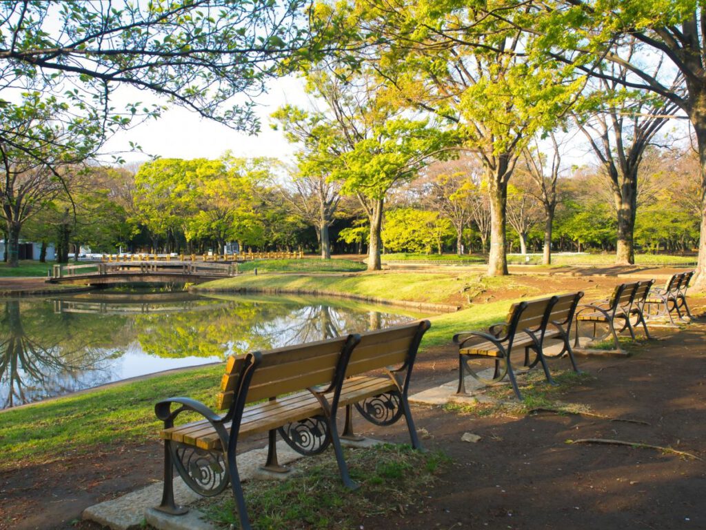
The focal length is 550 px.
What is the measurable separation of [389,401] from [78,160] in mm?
5376

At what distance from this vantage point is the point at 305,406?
3.69 meters

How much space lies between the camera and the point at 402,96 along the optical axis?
1953 cm

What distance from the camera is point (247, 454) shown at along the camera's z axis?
4.13 metres

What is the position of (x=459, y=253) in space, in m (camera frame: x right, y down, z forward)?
(9.68, -1.03, 49.81)

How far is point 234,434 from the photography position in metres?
3.08

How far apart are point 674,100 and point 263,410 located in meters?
13.2

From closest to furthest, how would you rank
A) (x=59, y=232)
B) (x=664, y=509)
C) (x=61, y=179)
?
(x=664, y=509), (x=61, y=179), (x=59, y=232)

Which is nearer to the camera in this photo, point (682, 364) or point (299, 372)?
point (299, 372)

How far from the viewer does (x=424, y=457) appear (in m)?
3.99

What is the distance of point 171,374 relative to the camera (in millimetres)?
10117

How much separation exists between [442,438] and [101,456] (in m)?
2.99

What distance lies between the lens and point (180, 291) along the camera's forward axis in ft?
114

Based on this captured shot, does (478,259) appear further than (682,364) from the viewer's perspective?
Yes

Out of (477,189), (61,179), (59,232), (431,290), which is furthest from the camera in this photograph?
(59,232)

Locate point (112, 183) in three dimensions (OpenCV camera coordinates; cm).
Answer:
(-2226, -757, 5078)

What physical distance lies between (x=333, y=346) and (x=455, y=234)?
4964 centimetres

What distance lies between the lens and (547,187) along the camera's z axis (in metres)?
38.7

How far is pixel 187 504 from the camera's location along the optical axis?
333 cm

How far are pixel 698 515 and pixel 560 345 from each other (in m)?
5.75

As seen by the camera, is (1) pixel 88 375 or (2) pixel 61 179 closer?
(2) pixel 61 179

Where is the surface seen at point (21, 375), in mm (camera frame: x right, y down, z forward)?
(-7007, 2321, 11570)

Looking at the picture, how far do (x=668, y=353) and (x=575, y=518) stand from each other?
541 cm
